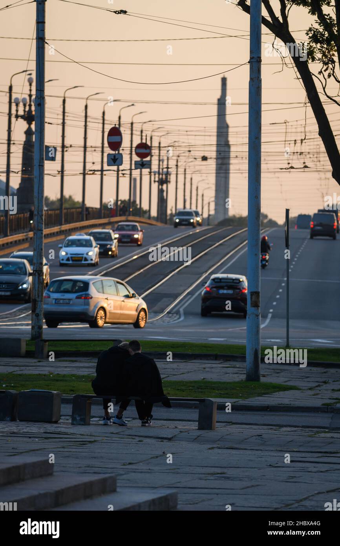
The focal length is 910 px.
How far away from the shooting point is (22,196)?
240 ft

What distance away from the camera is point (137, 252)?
6091 centimetres

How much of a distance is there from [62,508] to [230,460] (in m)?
3.43

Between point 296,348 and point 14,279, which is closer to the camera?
point 296,348

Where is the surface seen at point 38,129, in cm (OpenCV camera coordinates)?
(-337, -367, 2319)

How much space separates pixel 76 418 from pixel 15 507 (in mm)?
5981

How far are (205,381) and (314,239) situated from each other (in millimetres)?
58922

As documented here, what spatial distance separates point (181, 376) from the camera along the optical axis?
16.9 metres

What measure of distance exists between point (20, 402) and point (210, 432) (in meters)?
2.52

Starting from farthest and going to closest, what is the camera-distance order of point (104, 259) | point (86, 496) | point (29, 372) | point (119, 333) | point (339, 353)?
1. point (104, 259)
2. point (119, 333)
3. point (339, 353)
4. point (29, 372)
5. point (86, 496)

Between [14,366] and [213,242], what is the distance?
167 feet

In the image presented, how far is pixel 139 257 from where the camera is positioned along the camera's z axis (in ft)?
189

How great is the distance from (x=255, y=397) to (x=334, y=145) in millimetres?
7001

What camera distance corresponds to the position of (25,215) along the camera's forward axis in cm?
6831

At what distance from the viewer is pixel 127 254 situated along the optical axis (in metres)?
60.0

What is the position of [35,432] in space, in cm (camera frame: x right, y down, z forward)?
(-157, 186, 1059)

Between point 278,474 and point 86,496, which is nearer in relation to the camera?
point 86,496

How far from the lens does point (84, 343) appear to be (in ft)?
73.0

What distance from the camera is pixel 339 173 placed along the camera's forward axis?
19.0 metres

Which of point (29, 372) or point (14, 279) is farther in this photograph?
point (14, 279)

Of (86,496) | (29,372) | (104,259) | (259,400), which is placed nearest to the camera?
(86,496)

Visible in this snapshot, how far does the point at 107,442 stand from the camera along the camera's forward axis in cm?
1031

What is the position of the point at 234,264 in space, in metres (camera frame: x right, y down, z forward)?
(3.80, -0.47, 53.41)
